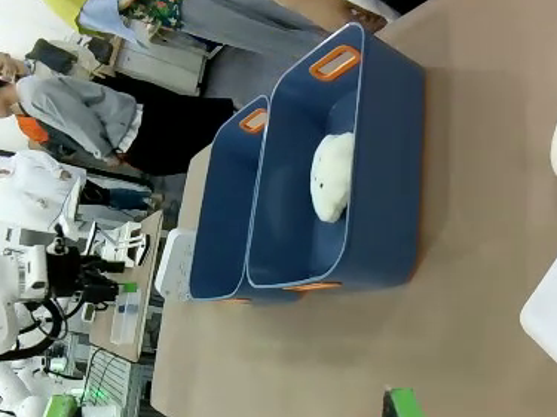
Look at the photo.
What's the z-distance of the point at column 180, row 264 from the camera in mm?
The camera sees the point at column 180, row 264 at a depth of 1103 millimetres.
Estimate how far from the lens the point at column 437, row 43 is. I need it in mm.
The point at column 437, row 43 has a depth from the camera of 620 millimetres.
How far off is the point at column 253, row 242 from whoever took this picture in mm?
The point at column 253, row 242 is at a depth of 637 millimetres.
How far is the point at column 285, row 315 beyond the point at column 361, row 385 as seen from the camera in mm?
The point at column 285, row 315 is farther from the camera than the point at column 361, row 385 by 205 millimetres.
